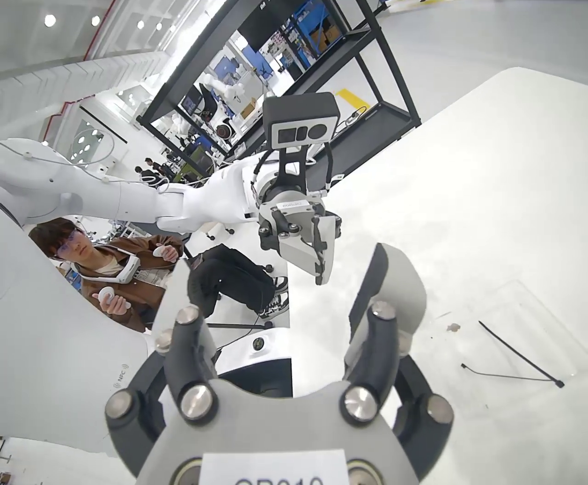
Looking through the camera, point <404, 63> is about 1847 mm away.
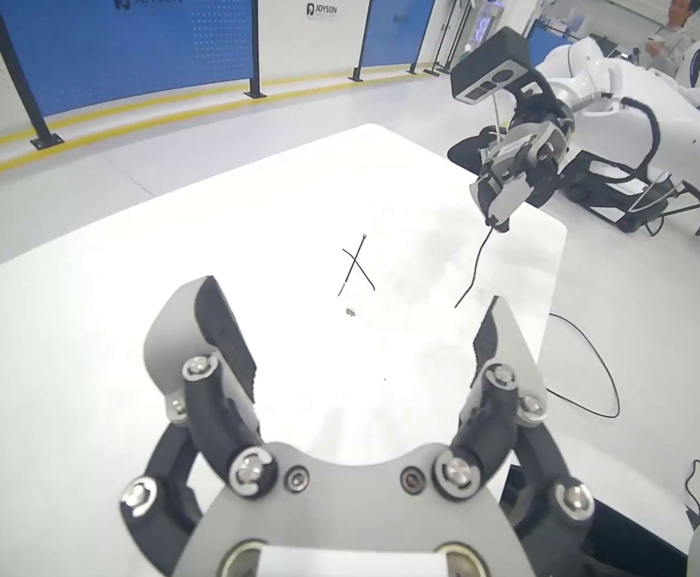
Looking through the camera, point <289, 240> is about 427 mm away.
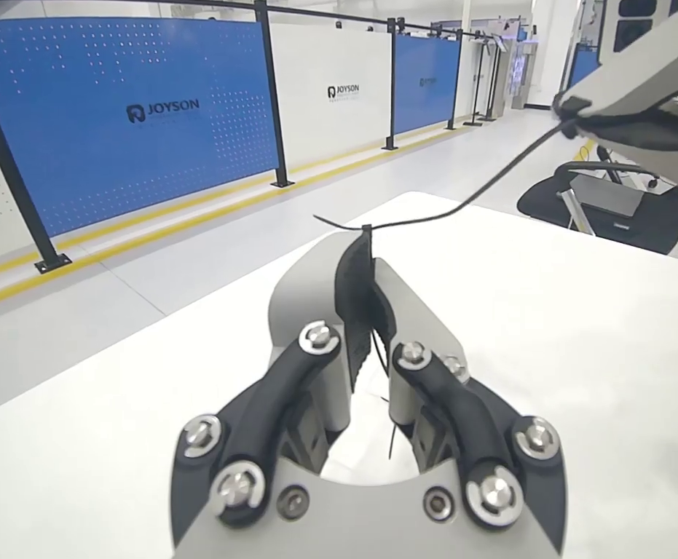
Looking through the camera, point <239, 204> is about 2284 mm away.
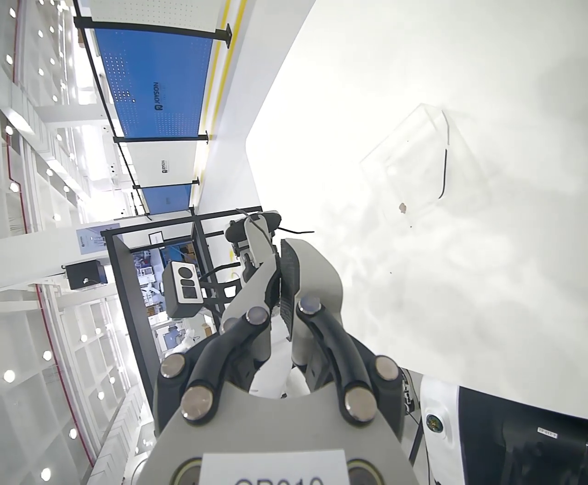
Looking through the camera, the bench near <368, 69> is about 280 mm away.
